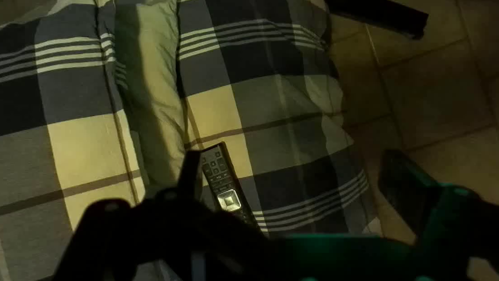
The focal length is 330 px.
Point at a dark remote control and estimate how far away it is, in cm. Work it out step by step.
Pixel: (214, 162)
Opposite edges: (212, 196), (239, 185)
Apparent size = √((239 - 212)² + (196 - 185)²) = 29 px
True size ≈ 4.9 cm
Distance = focal length · true size / apparent size = 330 · 4.9 / 29 = 55.8 cm
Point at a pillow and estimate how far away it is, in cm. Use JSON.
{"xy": [146, 21], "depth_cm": 49.4}
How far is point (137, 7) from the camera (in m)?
0.494
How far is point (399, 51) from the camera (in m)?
1.118
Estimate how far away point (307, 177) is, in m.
0.541
